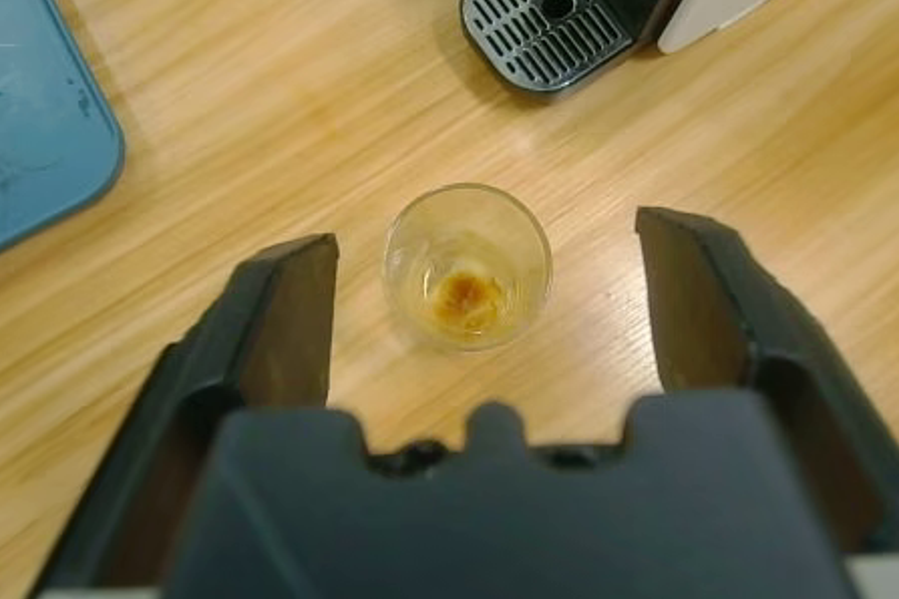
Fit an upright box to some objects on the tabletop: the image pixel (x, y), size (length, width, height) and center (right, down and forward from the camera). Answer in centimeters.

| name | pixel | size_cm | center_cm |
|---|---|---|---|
| clear glass cup | [467, 266] | [9.0, 7.4, 5.7] | [0.4, -1.9, 30.2] |

